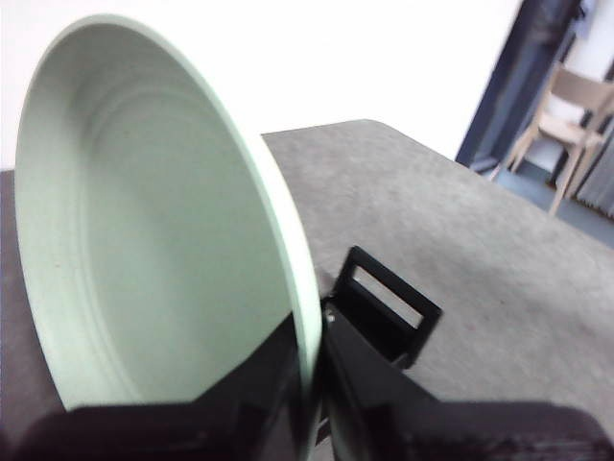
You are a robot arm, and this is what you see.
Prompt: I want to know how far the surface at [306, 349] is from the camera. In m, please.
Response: approximately 0.103 m

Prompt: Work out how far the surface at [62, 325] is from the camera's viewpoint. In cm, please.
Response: approximately 22.4 cm

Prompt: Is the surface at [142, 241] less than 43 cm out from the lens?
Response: yes

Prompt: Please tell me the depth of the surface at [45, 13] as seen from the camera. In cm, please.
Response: approximately 53.4 cm

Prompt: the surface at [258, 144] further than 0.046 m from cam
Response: yes

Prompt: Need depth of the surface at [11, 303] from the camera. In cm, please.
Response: approximately 42.2 cm

